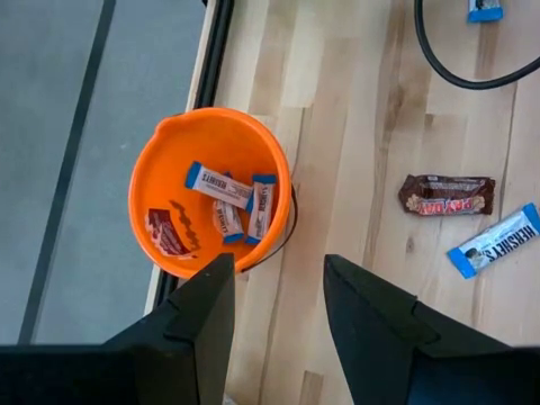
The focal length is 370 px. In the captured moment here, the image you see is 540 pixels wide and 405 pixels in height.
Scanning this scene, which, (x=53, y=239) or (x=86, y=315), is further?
(x=53, y=239)

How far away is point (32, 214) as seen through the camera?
1627 millimetres

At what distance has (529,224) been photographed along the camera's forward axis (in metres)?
0.38

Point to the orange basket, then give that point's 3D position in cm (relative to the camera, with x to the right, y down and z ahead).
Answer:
(210, 185), at (-7.2, -2.1, 43.7)

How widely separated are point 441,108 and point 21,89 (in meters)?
2.02

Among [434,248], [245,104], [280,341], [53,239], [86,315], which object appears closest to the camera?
[434,248]

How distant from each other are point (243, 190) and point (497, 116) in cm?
29.6

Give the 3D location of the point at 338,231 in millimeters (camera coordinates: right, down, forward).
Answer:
(80, 34, 440)

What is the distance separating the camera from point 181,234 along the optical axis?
413mm

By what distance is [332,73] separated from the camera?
470mm

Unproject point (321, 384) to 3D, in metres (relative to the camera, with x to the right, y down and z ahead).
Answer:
(0.058, 0.209, 0.419)

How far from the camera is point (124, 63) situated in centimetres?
160.4

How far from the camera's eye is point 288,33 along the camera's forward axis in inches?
19.47

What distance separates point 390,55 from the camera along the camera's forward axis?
1.490 ft

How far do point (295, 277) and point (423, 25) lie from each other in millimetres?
339

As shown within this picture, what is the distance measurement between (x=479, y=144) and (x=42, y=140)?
1.84 m

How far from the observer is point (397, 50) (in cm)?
45.3

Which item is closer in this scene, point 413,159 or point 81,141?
point 413,159
